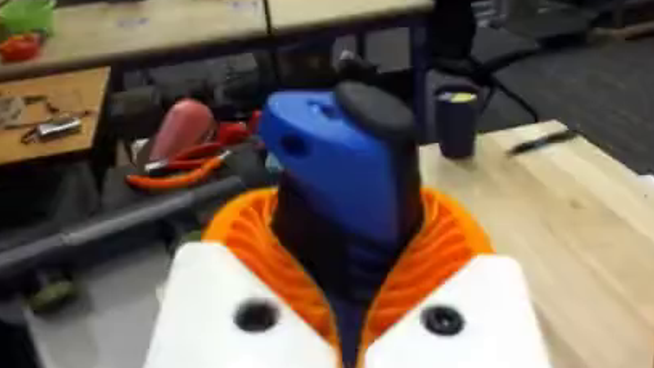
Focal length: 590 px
3D distance between the point at (301, 74) and the point at (535, 143): 1.76 m
depth to the point at (428, 129): 2.48 m
range to the point at (648, 12): 4.05 m
the point at (172, 32) distance from viewpoint: 2.20 m
estimated depth of the point at (171, 39): 2.12 m
the point at (172, 32) to the point at (568, 7) straight line: 3.28 m
lens-to-point at (301, 74) distance: 2.57 m
depth to the point at (535, 143): 0.92 m
